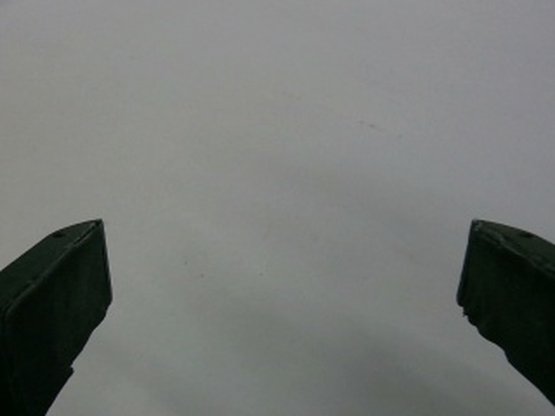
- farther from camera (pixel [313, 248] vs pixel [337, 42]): pixel [337, 42]
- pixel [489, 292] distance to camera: 8 centimeters
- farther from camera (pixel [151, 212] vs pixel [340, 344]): pixel [151, 212]
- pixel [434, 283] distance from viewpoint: 14 centimeters
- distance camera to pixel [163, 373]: 12 centimeters
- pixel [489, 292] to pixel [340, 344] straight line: 6 centimeters
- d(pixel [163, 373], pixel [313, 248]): 7 centimeters
